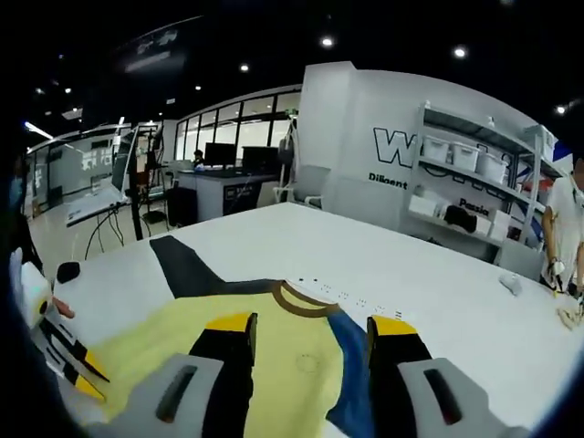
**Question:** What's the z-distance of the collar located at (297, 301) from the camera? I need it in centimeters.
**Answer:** 34.5

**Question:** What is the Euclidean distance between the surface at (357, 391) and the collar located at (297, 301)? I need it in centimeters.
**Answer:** 20.0

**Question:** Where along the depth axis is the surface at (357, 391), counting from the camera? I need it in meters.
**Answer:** 0.176

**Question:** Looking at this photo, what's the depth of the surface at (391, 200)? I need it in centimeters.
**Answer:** 114.3

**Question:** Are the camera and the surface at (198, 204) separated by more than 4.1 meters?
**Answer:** no

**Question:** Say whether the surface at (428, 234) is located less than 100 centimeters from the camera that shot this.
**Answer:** no

